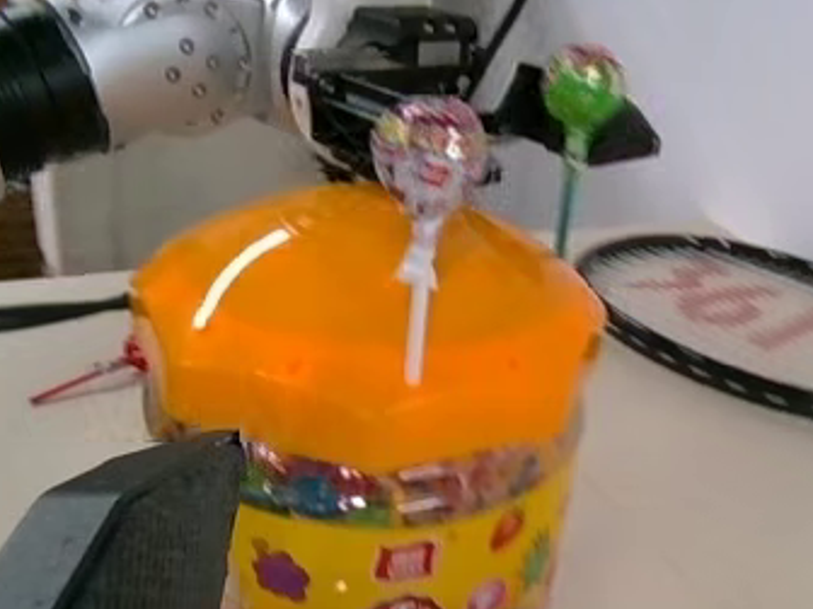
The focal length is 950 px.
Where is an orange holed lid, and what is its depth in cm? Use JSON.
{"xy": [272, 312], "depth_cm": 25.3}
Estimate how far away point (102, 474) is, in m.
0.08
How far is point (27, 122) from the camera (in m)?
0.33
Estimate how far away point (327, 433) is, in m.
0.25
